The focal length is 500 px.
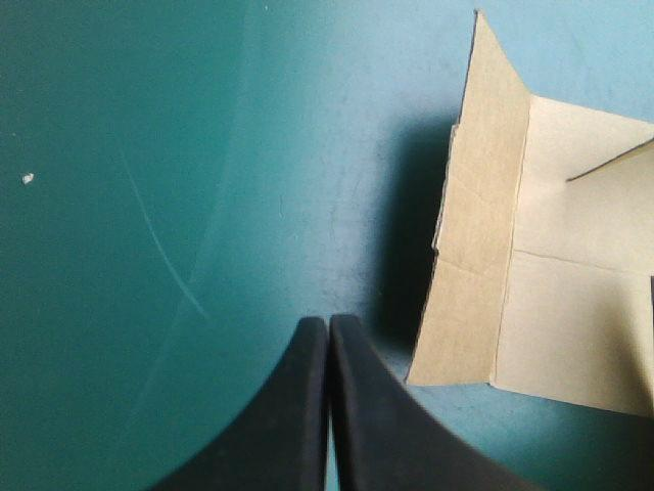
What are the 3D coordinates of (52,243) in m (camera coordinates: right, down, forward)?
(-0.144, 0.013, 0.273)

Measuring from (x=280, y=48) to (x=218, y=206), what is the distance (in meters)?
0.10

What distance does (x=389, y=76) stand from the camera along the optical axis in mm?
308

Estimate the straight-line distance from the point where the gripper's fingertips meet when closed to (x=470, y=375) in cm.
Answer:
16.7

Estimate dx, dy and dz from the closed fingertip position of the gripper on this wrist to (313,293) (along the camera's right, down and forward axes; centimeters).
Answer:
(-0.7, 1.0, 16.4)

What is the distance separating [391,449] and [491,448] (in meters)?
0.25

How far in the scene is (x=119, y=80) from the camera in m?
0.29

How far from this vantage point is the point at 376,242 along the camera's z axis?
0.29 meters

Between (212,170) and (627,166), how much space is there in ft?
0.82

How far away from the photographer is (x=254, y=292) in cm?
28.1

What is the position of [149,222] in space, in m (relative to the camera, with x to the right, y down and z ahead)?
(-0.095, 0.001, 0.280)

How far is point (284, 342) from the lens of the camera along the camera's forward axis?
0.28 m

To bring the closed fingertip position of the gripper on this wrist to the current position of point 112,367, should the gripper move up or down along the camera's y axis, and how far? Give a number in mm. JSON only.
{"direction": "down", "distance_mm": 46}

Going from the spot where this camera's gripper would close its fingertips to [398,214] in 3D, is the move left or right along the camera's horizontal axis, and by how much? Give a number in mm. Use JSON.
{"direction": "right", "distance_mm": 43}

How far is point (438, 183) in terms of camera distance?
30.2 centimetres

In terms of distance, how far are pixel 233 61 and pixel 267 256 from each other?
11.6 cm

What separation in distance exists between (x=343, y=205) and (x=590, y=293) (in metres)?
0.15

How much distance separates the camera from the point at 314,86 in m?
0.30

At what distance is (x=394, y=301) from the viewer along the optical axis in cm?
28.9

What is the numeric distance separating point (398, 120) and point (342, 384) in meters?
0.24

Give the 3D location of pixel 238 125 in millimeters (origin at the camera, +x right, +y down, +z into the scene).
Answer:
(-49, -55, 293)

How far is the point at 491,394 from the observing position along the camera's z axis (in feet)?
0.94
